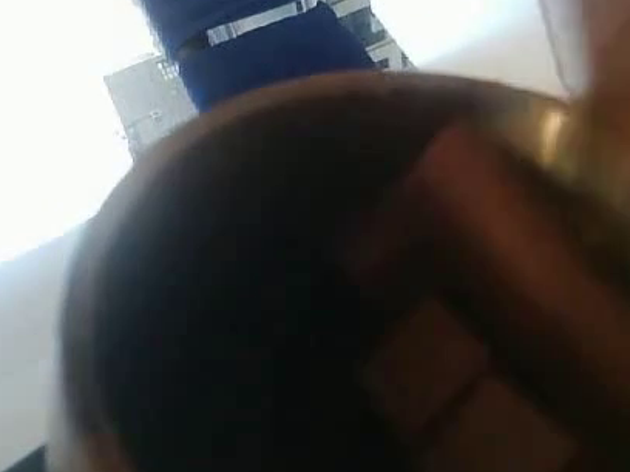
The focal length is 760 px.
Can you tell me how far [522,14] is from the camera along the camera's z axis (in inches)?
17.30

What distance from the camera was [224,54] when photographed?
120.9 cm

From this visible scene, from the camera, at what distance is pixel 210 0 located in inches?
50.65

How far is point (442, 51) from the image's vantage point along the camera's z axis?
55.4 cm

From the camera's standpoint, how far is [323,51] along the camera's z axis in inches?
47.23

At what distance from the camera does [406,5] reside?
0.572 meters
